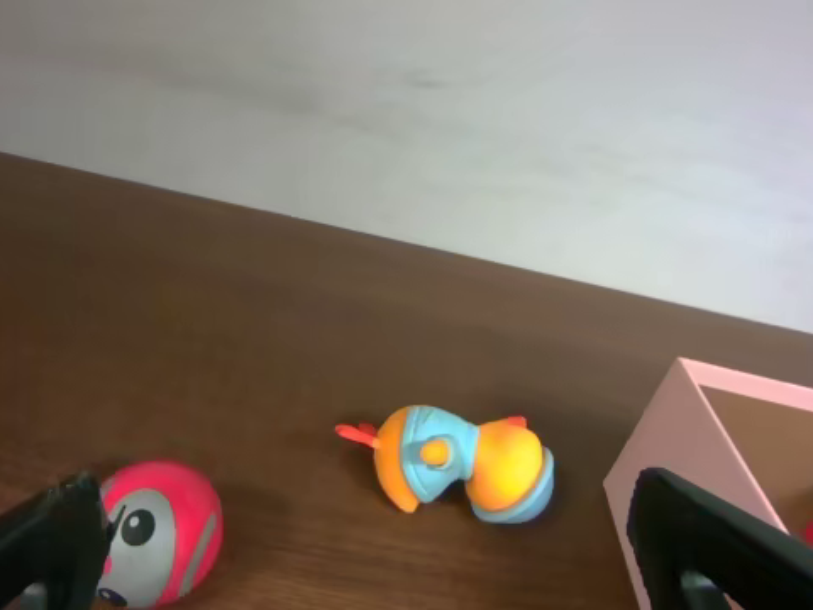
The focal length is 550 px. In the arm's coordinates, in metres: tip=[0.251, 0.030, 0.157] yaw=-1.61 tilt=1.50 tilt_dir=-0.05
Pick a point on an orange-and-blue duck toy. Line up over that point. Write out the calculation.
Orange-and-blue duck toy: at (434, 449)
Going straight down, the gripper lands: below the picture
Gap right in the picture ~ 0.055 m
Gap up in the picture ~ 0.142 m
Picture right, in the arm's axes = (cos(yaw), sin(yaw)) = (cos(-1.61), sin(-1.61)) = (-0.039, -0.999)
Picture up, in the arm's axes = (-sin(yaw), cos(yaw)) = (0.999, -0.039)
Move = gap right * picture right + gap up * picture up = 0.055 * (-0.039, -0.999) + 0.142 * (0.999, -0.039) = (0.140, -0.060) m
Target = tip + move = (0.251, 0.030) + (0.140, -0.060) = (0.391, -0.030) m
Distance to move = sqrt(0.140**2 + (-0.060)**2) = 0.152 m
Lined up before moving (within 0.02 m)? 0.152 >= 0.02, so no
